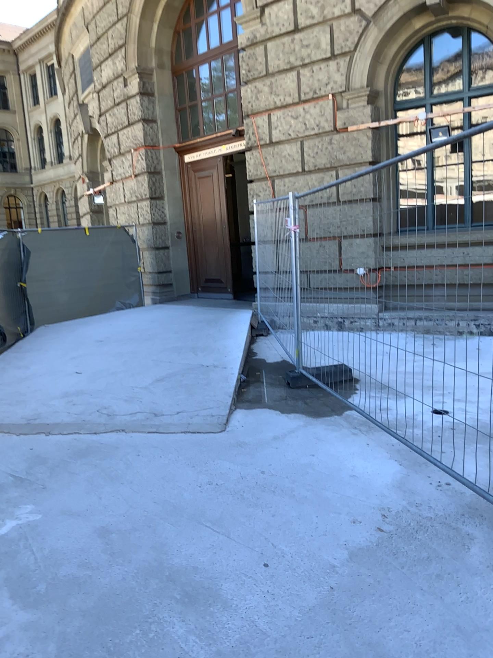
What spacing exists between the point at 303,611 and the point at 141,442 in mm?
2329

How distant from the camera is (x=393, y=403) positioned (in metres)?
4.78

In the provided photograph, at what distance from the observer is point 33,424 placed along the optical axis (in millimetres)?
4750

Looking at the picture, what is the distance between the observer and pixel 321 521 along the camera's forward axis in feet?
9.36

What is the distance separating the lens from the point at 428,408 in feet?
14.6

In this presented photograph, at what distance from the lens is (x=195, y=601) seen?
88.7 inches

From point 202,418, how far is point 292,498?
1.65 m

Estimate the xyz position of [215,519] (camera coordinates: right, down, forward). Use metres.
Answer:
(-0.17, 1.03, 2.94)

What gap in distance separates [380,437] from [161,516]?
1889mm

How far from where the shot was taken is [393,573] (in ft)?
7.83

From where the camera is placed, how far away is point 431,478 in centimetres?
335

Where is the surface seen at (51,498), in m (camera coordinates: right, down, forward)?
(-1.18, 1.03, 3.30)

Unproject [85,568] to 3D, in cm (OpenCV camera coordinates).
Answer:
(-75, 111, 253)

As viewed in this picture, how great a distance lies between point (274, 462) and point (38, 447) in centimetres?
186

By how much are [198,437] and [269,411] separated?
81 centimetres

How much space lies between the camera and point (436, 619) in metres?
2.09

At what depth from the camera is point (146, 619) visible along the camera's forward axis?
84.7 inches
